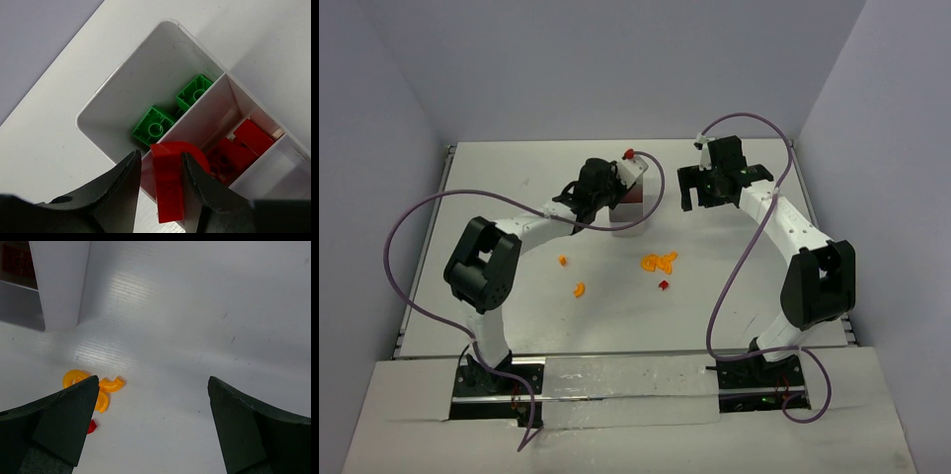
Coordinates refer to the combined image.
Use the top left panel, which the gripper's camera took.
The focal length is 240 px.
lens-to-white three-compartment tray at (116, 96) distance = 16.9 cm
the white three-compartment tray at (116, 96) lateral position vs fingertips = left 3.3 cm
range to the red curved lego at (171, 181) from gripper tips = 1.9 cm
